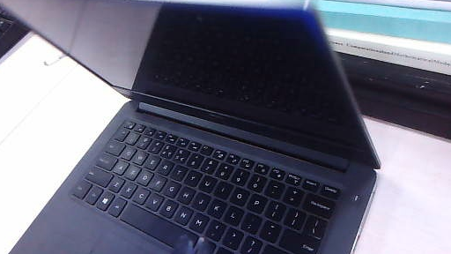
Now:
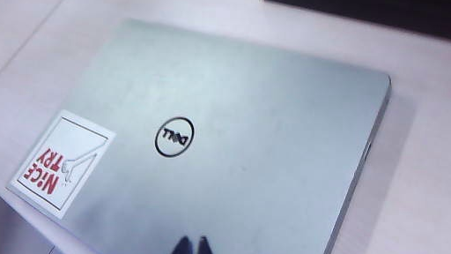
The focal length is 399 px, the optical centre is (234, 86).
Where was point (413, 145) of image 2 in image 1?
[400, 238]
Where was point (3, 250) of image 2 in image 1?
out of view
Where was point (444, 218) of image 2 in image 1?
out of view
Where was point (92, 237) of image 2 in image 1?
out of view
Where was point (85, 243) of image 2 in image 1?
out of view
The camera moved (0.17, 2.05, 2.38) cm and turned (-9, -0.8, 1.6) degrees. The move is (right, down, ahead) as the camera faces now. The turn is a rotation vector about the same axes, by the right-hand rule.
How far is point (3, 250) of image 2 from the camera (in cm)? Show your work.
Same point in image 1: out of view, so can't triangulate
Depth by eye ≈ 141.6 cm
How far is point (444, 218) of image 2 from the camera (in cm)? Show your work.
Same point in image 1: out of view, so can't triangulate
Depth by eye ≈ 27.7 cm
